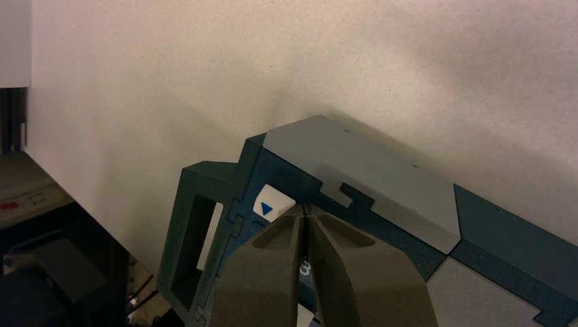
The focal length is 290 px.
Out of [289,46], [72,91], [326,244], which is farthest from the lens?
[72,91]

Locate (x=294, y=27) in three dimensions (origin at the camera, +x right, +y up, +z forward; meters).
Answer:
(0.008, 0.103, 0.215)

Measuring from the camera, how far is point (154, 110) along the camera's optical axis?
0.307 m

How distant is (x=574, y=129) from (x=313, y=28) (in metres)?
0.168

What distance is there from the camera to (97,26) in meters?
0.315

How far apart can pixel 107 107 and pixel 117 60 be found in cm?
6.0

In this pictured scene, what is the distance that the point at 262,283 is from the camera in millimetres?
71

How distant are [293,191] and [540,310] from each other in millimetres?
111

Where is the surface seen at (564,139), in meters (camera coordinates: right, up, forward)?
(0.157, 0.015, 0.161)

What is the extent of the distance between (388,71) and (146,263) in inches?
14.68

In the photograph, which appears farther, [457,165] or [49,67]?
[49,67]

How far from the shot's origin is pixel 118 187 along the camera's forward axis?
372mm

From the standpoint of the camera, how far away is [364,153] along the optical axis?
165 millimetres

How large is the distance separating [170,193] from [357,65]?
0.244 metres

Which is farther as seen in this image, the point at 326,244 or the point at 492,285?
the point at 492,285

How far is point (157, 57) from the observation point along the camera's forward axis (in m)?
0.286

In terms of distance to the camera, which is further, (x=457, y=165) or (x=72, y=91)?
(x=72, y=91)

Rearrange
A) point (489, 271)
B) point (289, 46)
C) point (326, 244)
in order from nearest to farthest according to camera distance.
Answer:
point (326, 244), point (489, 271), point (289, 46)

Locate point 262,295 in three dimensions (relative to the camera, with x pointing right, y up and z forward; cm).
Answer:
(-0.5, -3.1, 7.0)

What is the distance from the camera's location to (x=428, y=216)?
12.5 cm

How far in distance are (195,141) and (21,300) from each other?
196 millimetres

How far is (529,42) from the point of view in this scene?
158 mm

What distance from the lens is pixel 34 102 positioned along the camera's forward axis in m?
0.418
